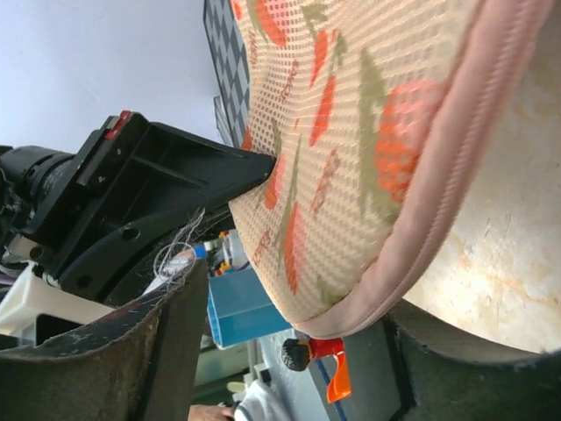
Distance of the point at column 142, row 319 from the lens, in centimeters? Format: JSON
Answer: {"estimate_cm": 8.5}
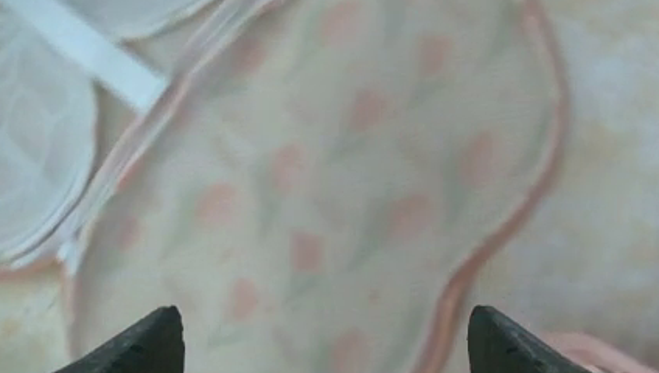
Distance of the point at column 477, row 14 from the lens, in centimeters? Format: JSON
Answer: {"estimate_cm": 35.0}
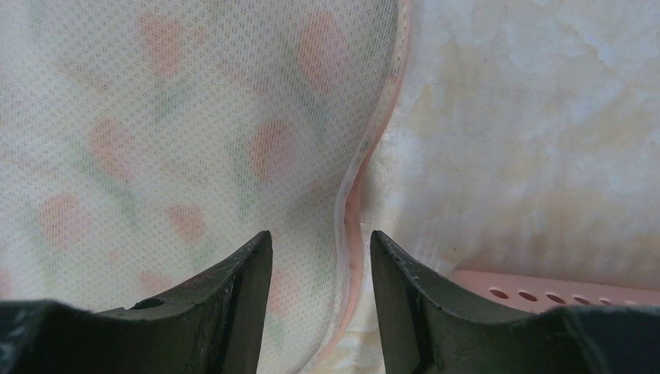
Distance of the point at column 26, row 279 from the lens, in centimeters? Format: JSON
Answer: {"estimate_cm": 16.8}
